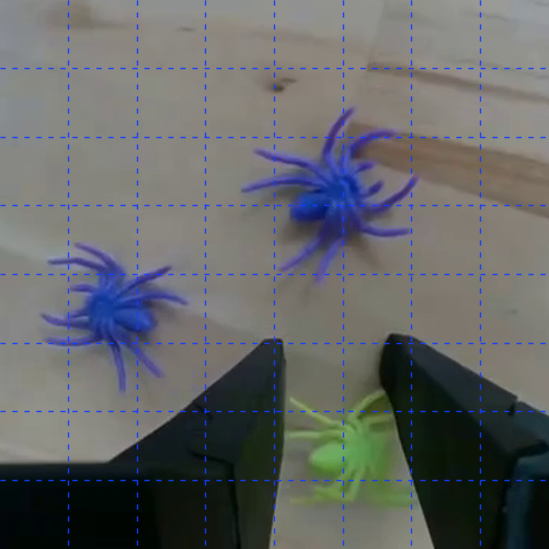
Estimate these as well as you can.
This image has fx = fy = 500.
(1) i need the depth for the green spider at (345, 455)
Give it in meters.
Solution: about 0.114 metres
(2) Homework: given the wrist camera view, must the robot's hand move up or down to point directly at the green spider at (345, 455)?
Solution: down
